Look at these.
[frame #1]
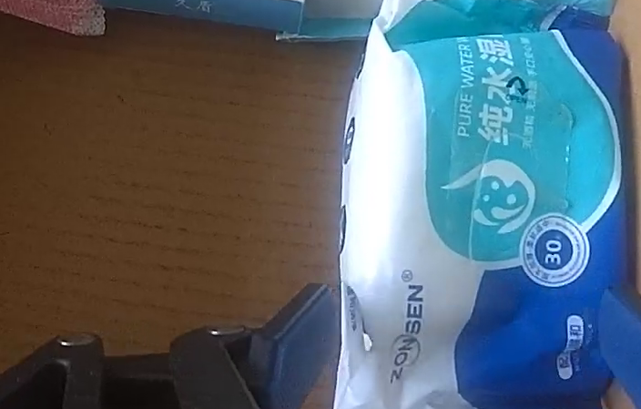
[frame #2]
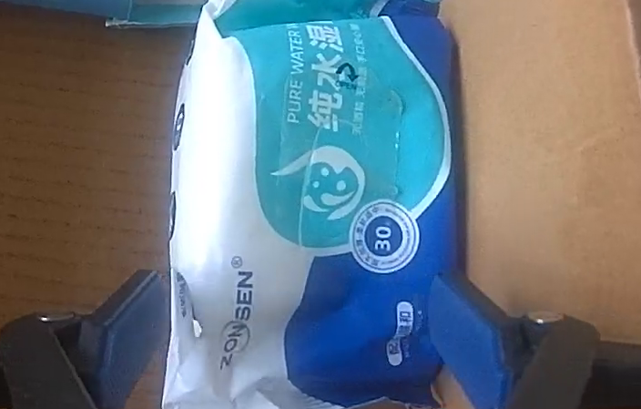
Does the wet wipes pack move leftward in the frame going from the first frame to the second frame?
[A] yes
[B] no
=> A
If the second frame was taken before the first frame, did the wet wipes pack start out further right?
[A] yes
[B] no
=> B
